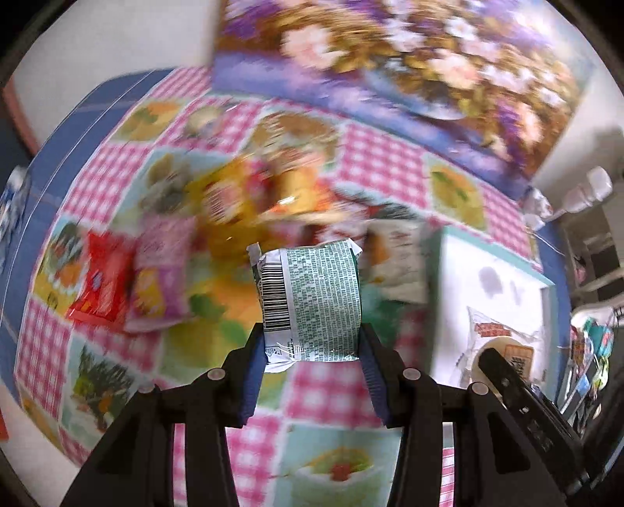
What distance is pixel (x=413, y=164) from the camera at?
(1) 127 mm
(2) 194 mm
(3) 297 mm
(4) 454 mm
(3) 297 mm

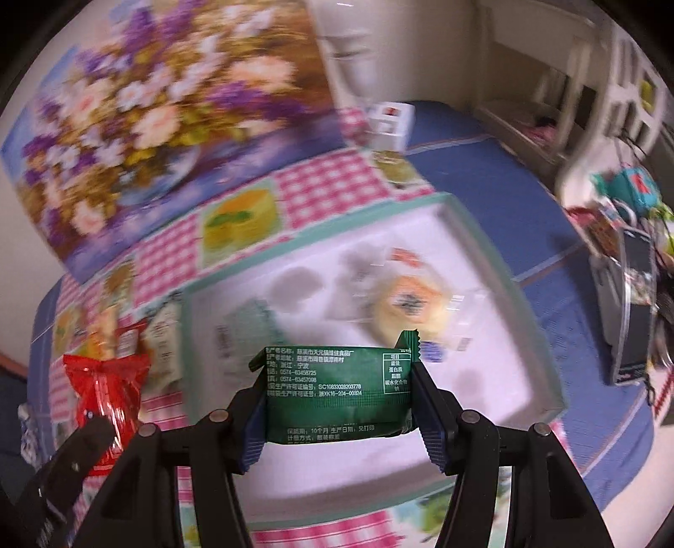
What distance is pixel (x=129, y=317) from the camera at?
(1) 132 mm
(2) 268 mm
(2) 268 mm

